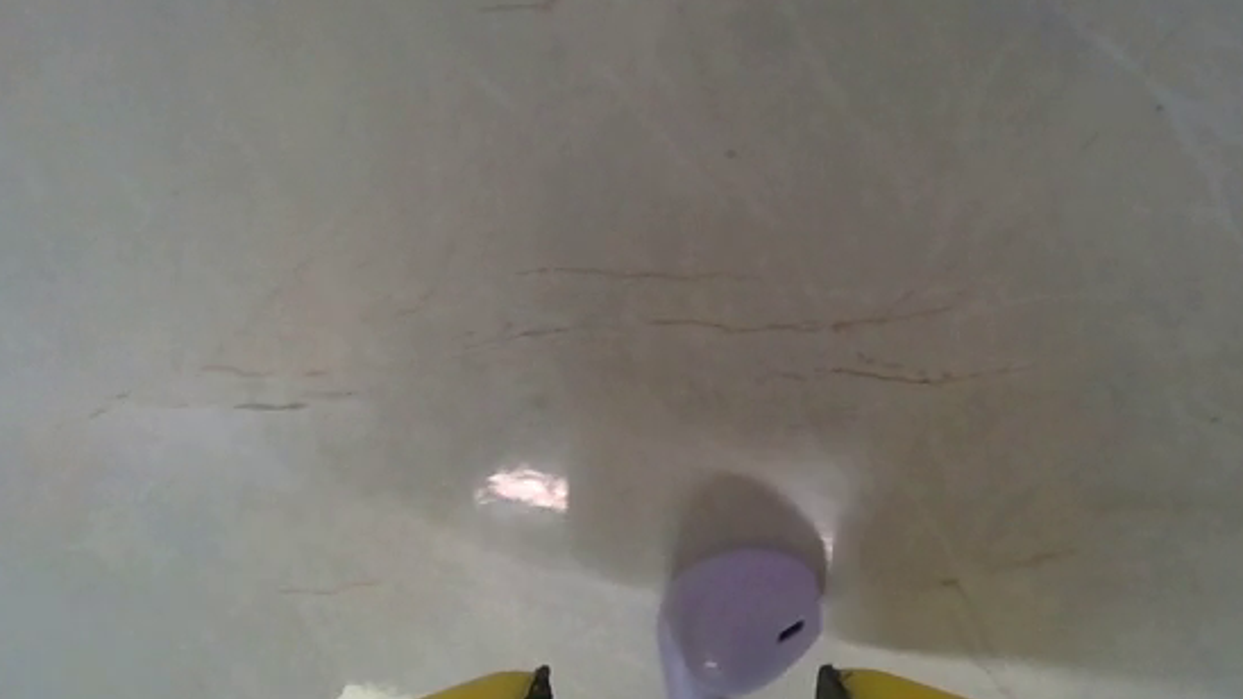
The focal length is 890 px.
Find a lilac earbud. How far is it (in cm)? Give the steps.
Position in the image: (740, 613)
Edges: (666, 601), (770, 681)
Size in pixels = √((770 - 666)² + (681 - 601)²) = 131 px
Physical size ≈ 1.4 cm
Distance = focal length × physical size / size in pixels = 890 × 1.4 / 131 = 9.5 cm
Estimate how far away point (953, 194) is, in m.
0.080
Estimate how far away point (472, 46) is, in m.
0.084
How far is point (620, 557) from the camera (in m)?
0.104
